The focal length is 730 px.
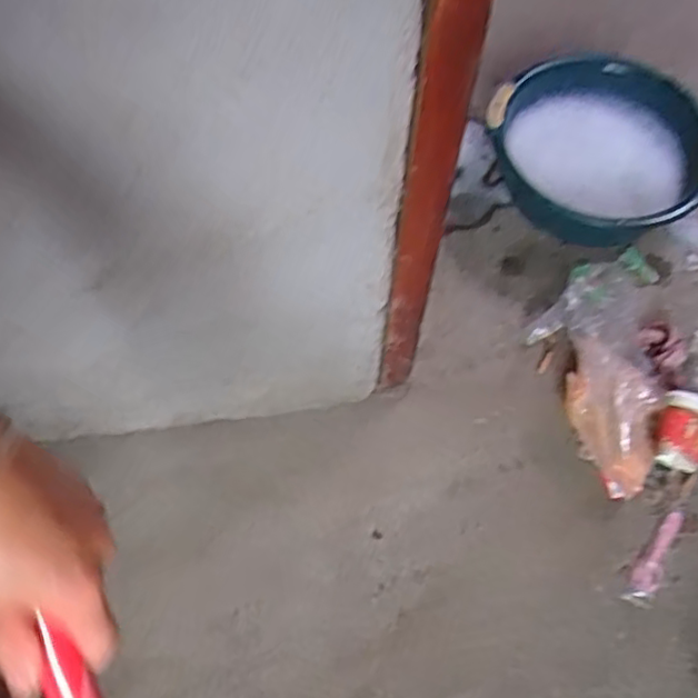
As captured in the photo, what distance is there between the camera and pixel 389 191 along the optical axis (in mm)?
580

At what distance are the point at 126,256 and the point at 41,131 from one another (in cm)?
15.5

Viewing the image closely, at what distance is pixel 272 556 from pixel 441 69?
1.958 ft

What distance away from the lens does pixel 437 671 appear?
806mm

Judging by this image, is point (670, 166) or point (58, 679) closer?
point (58, 679)

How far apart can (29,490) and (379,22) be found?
30.4 centimetres

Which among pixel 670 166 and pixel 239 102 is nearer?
pixel 239 102

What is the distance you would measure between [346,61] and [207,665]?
26.49 inches

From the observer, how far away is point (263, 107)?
0.483m

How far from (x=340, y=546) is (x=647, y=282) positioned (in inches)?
20.95

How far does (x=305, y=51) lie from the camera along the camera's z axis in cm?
43.5

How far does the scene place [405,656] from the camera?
81.4cm

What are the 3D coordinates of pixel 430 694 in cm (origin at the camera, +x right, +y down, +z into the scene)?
(9.0, 37.9, 79.9)

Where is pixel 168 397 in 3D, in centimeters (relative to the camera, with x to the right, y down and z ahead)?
(-21.5, 5.7, 86.4)

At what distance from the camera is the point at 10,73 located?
433mm

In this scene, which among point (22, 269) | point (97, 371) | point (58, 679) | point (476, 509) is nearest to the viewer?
point (58, 679)

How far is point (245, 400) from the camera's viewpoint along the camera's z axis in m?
0.886

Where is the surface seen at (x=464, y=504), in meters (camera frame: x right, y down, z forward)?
(0.138, 0.186, 0.870)

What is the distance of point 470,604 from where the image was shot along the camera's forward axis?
0.824 m

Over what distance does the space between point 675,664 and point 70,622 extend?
0.741 meters

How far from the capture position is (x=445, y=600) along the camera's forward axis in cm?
82.8

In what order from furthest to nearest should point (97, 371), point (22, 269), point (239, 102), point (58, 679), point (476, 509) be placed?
point (476, 509) > point (97, 371) > point (22, 269) > point (239, 102) > point (58, 679)
